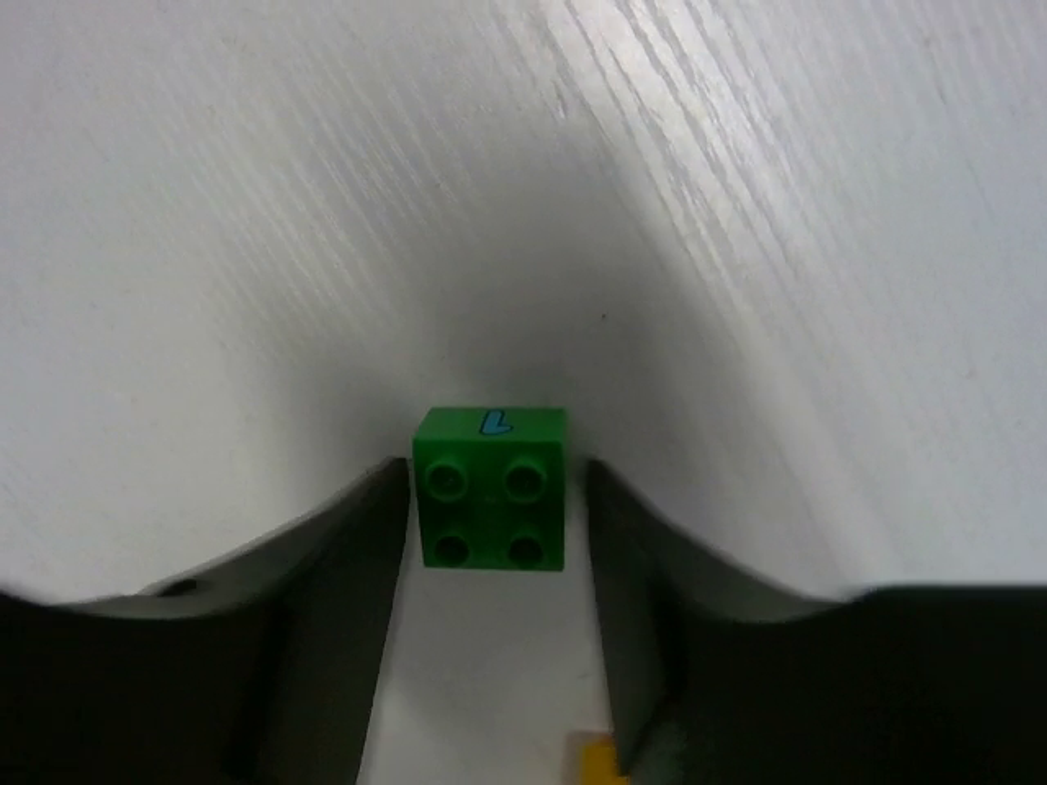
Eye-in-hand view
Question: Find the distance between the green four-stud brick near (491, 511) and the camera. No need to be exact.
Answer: 14 cm

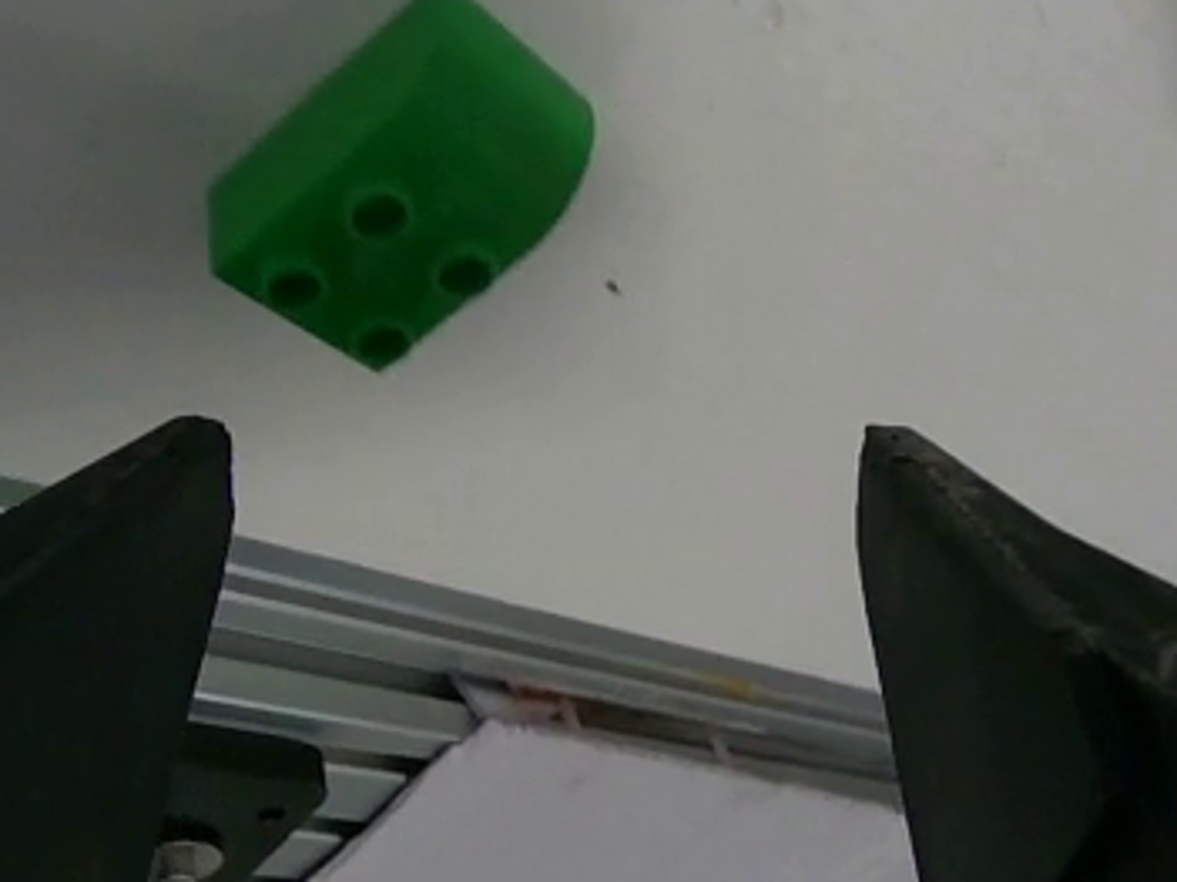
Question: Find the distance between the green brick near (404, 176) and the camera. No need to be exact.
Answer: 17 cm

